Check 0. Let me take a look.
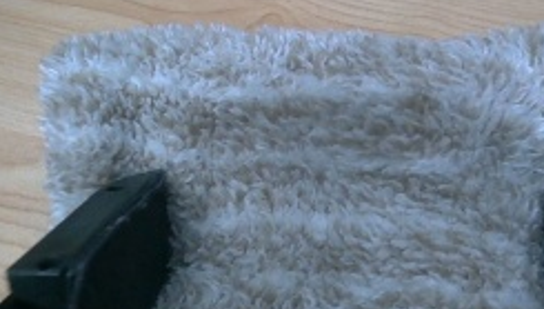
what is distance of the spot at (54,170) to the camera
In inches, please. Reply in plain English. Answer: Estimated at 4.4 inches.
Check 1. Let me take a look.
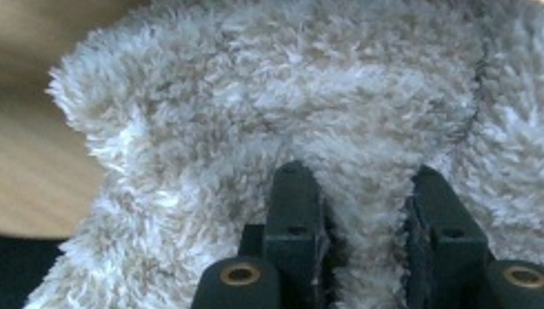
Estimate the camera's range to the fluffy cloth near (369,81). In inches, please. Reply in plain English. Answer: About 4.3 inches.
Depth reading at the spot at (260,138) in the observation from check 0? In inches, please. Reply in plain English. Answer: Close to 4.4 inches.
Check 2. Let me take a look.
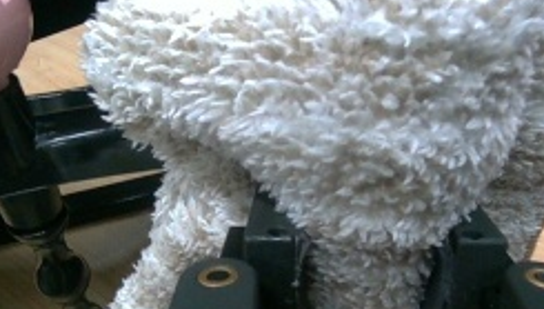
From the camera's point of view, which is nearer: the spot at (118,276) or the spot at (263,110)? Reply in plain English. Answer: The spot at (263,110) sits closer.
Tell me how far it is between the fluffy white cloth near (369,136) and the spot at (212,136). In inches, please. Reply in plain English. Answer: About 1.1 inches.
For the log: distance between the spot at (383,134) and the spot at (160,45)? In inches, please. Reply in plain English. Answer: I'd say 1.6 inches.
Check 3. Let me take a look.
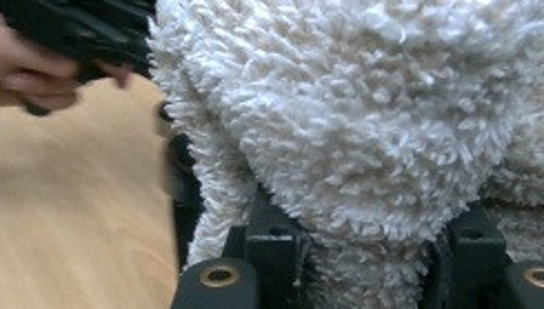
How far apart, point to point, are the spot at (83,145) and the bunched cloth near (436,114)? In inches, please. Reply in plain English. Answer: Around 18.5 inches, point to point.
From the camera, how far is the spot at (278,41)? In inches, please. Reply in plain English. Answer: I'd estimate 3.3 inches.
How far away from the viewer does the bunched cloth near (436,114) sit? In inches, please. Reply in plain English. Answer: About 3.1 inches.
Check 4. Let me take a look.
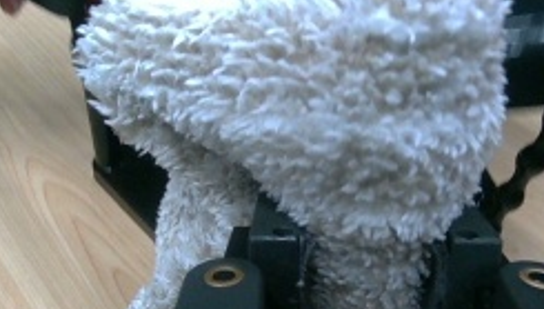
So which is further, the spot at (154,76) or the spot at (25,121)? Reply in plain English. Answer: The spot at (25,121) is further away.
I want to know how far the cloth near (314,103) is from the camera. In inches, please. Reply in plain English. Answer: Depth: 3.2 inches.
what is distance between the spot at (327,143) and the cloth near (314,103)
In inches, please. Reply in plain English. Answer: Looks like 0.3 inches.
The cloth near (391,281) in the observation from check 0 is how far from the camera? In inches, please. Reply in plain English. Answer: 3.6 inches, roughly.
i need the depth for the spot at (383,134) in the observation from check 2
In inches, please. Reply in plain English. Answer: I'd estimate 3.0 inches.
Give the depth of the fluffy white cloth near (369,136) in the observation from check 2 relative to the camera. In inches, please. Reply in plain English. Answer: Its depth is about 3.0 inches.
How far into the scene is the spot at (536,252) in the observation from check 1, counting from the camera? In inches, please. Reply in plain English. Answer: The depth is 3.8 inches.
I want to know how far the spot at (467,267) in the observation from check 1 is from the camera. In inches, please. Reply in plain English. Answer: The depth is 2.9 inches.
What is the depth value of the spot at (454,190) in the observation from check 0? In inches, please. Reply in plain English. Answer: About 4.0 inches from the camera.
